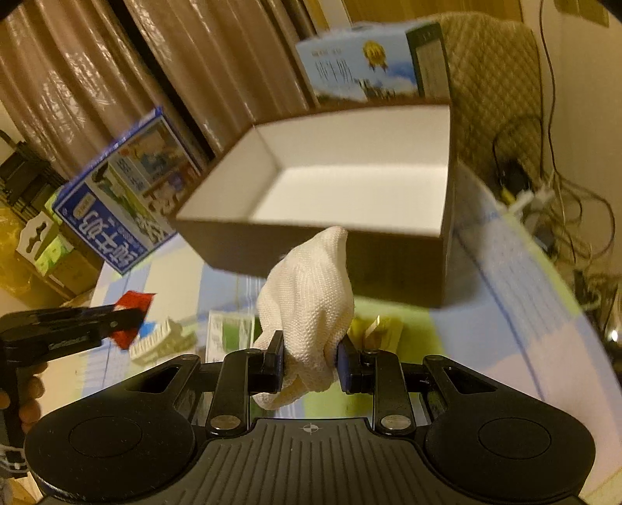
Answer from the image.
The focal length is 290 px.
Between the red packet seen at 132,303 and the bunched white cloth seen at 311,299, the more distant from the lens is the red packet.
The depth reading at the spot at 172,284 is 46.5 cm.
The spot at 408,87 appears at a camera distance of 39.8 cm.
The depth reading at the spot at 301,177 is 51.1 cm.
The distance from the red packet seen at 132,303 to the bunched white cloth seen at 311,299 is 20.8 cm.
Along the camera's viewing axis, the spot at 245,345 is 26.5 cm out.
